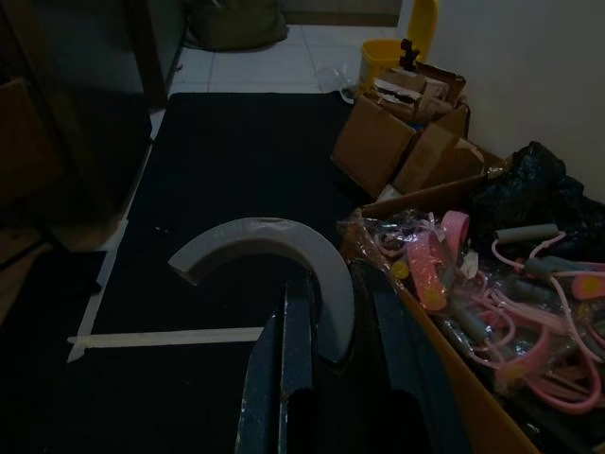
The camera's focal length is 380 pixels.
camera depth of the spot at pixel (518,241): 28 in
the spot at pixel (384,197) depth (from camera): 45 in
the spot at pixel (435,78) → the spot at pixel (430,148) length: 11 in
